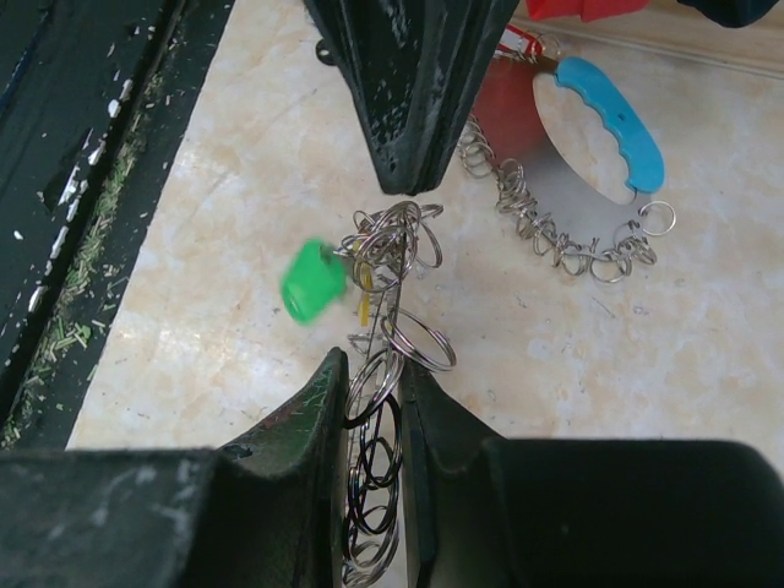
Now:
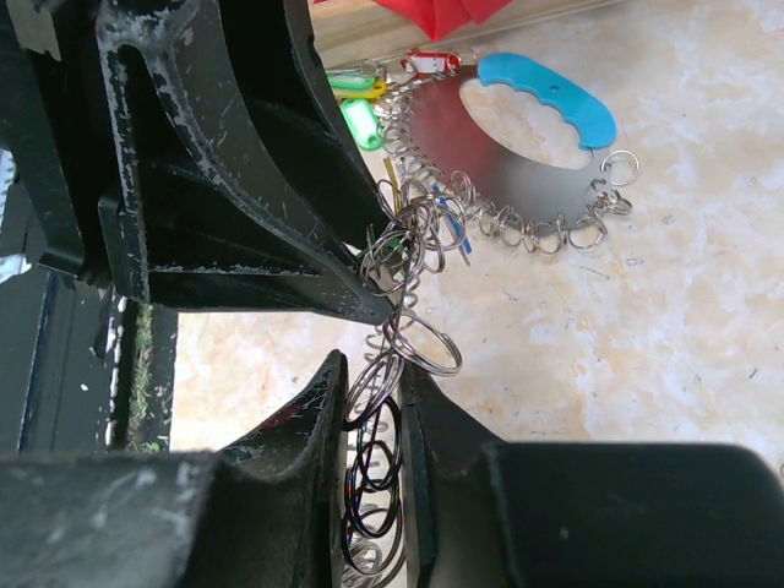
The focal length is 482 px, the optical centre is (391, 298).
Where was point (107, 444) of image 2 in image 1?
[29, 310]
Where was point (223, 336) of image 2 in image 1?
[208, 236]
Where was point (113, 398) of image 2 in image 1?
[52, 260]
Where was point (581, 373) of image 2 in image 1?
[563, 397]
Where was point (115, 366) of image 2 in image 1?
[65, 224]
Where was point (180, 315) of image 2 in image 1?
[163, 194]
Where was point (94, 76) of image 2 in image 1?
moved
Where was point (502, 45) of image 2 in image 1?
[586, 54]
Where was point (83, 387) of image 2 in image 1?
[17, 235]
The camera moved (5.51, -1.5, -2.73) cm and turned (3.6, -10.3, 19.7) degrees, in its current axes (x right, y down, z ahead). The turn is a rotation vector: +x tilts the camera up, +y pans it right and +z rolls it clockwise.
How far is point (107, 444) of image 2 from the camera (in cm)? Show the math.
In image 1: (29, 310)
Lens distortion: small
Without the rotation = (29, 310) rotated by (-3.6, 10.3, -19.7) degrees = (172, 433)
Shift in x = 172 − 107 = 65 px
Pixels from centre = 172 − 391 = -219 px
Depth = (focal length × move right − pixels from centre × move ahead) / shift = (482 × 5.51 − (-219) × (-2.73)) / 65 = (2655.82 − 597.87) / 65 = 2057.95 / 65 = 31.7 cm
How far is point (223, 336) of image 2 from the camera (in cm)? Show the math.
In image 1: (208, 236)
Lens distortion: small
Without the rotation = (208, 236) rotated by (-3.6, 10.3, -19.7) degrees = (296, 316)
Shift in x = 296 − 223 = 73 px
Pixels from centre = 296 − 391 = -95 px
Depth = (focal length × move right − pixels from centre × move ahead) / shift = (482 × 5.51 − (-95) × (-2.73)) / 73 = (2655.82 − 259.35) / 73 = 2396.47 / 73 = 32.8 cm
